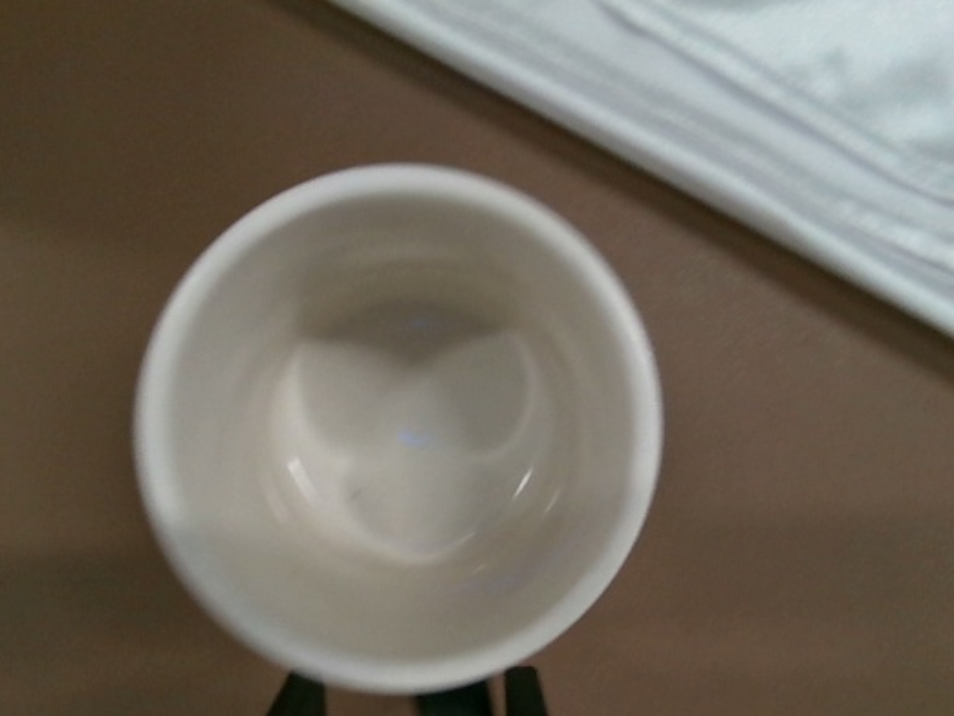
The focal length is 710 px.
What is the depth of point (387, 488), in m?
0.19
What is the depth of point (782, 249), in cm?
20.4
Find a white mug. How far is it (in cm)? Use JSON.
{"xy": [401, 422], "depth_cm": 19.2}
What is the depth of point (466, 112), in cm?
20.2
